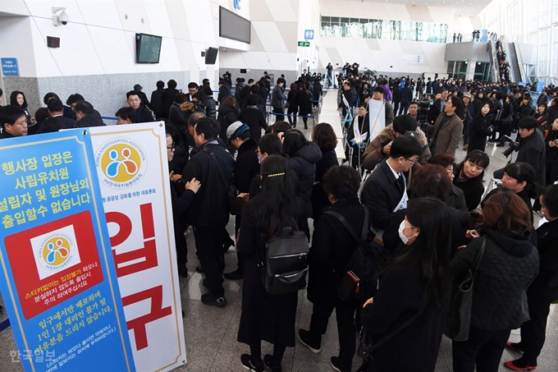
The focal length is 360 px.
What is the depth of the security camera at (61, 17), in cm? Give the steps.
Edge pixels: (60, 6), (60, 25)
Physical size: about 29.2 cm
Size in the image = 25 - 6 = 19 px
Depth = focal length * physical size / size in the image = 360 * 29.2 / 19 = 553.3 cm
